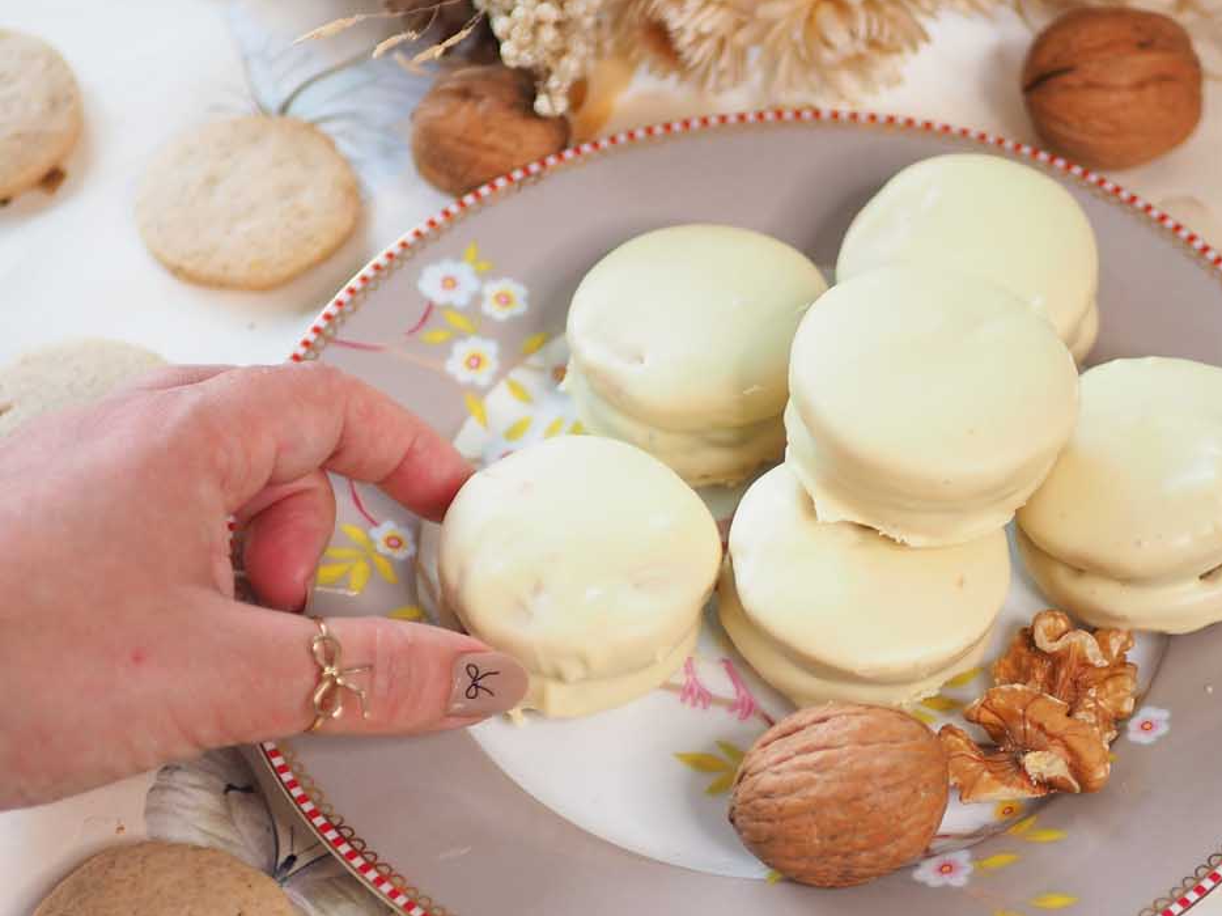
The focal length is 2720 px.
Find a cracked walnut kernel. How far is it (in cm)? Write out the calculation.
Position in the image: (1046, 713)
Edge pixels: (966, 801), (1124, 631)
Apparent size = √((1124 − 966)² + (801 − 631)²) = 232 px
Actual size ≈ 4.3 cm
Depth = focal length × actual size / apparent size = 2720 × 4.3 / 232 = 50.4 cm
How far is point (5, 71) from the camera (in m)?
0.60
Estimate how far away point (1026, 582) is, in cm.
52.7
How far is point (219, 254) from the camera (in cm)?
57.5
